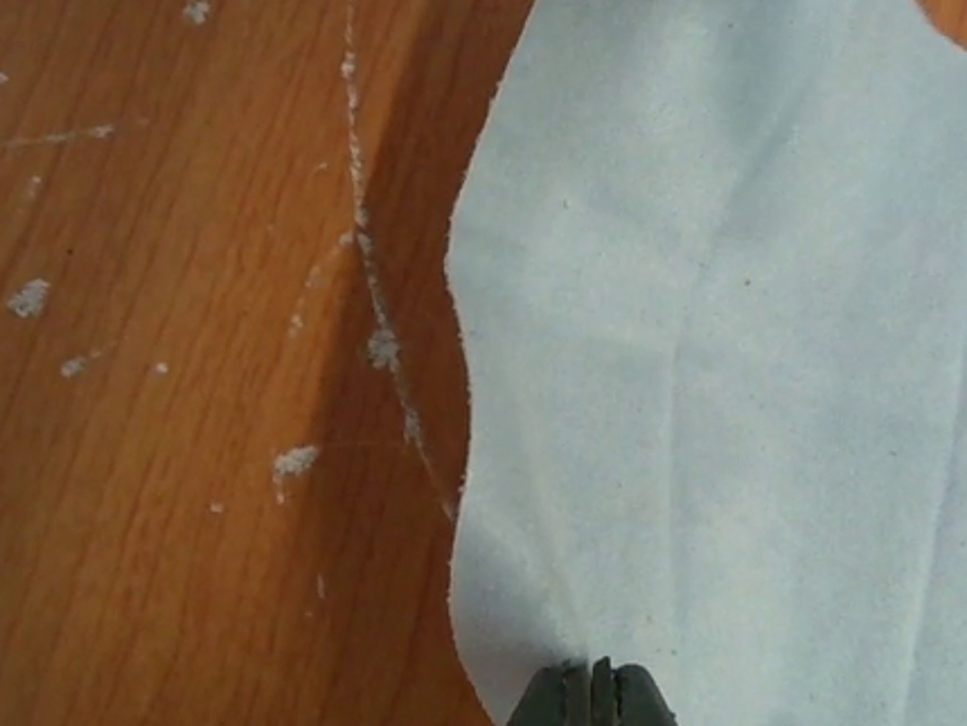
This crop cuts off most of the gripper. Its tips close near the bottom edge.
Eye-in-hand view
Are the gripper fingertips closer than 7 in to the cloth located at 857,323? Yep
